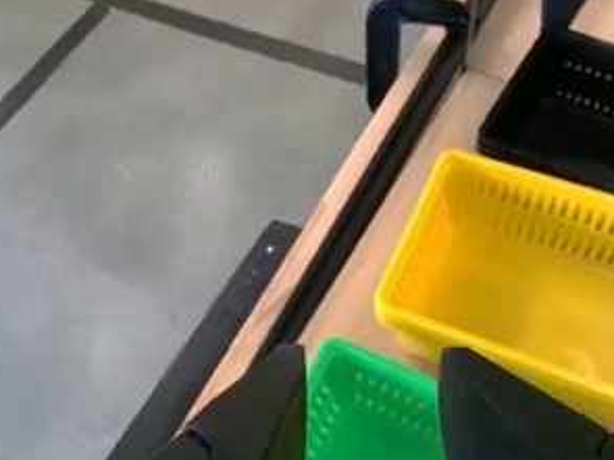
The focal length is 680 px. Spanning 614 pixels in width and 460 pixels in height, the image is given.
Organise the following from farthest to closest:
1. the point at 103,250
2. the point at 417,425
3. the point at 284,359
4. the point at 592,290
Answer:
the point at 103,250
the point at 592,290
the point at 417,425
the point at 284,359

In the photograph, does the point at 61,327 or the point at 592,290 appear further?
the point at 61,327

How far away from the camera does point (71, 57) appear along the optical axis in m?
1.973

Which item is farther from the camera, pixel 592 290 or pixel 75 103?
pixel 75 103

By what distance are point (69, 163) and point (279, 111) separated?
55.4cm

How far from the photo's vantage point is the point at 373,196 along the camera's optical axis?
51.4 centimetres

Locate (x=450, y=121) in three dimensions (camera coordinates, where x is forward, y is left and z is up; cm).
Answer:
(54.5, -11.6, 8.7)

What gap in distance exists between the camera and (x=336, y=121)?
5.613 ft

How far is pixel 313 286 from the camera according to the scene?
476 mm

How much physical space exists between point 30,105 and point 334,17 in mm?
877

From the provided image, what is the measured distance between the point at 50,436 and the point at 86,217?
21.17 inches

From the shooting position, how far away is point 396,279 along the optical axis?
14.51 inches

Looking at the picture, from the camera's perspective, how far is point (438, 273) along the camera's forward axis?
16.68 inches

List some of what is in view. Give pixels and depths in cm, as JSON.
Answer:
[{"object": "clamp", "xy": [392, 36], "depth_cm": 62.6}]

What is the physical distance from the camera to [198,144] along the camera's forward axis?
5.669 feet

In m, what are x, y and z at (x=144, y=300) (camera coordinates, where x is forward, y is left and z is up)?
(1.489, 0.357, -0.157)

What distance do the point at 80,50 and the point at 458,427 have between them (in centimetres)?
207.7

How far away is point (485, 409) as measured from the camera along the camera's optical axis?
8.2 cm
